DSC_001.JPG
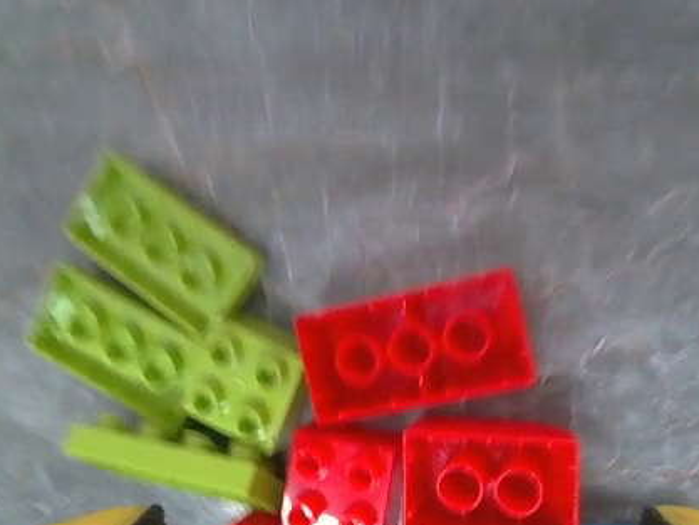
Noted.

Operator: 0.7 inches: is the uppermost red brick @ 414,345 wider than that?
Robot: Yes
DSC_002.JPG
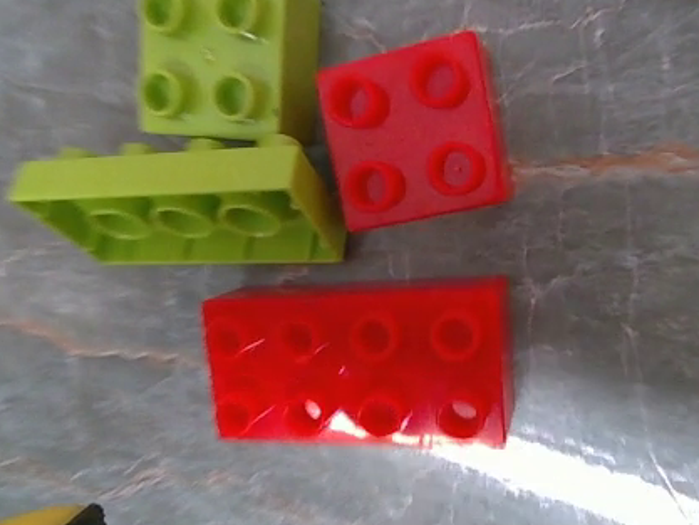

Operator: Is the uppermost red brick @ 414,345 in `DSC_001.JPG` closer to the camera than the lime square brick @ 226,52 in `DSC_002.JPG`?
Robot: No
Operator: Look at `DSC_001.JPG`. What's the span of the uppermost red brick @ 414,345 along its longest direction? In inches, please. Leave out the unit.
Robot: 2.5
